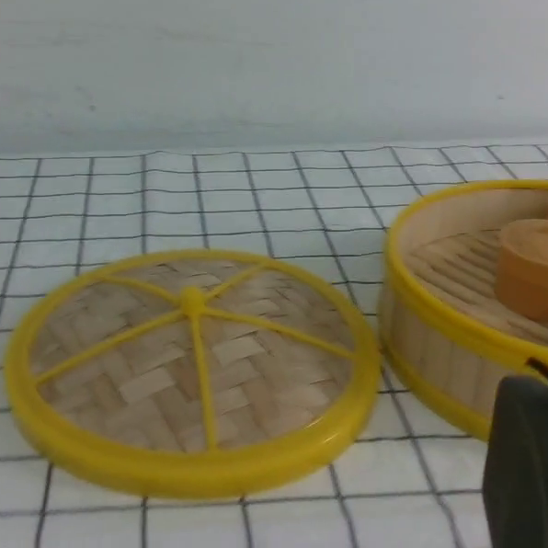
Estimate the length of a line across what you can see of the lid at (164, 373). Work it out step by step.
Real size ≈ 21.3 cm
Endpoints: (5, 373), (378, 373)
Apparent size = 378 − 5 = 373 px
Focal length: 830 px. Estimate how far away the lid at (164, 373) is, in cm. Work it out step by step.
Depth = focal length × real size / apparent size = 830 × 21.3 / 373 = 47.4 cm
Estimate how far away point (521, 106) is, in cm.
81.7
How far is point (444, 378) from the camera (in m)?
0.46
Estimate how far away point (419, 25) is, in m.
0.77
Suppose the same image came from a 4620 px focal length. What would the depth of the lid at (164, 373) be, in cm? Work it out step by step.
Depth = focal length × real size / apparent size = 4620 × 21.3 / 373 = 263.8 cm
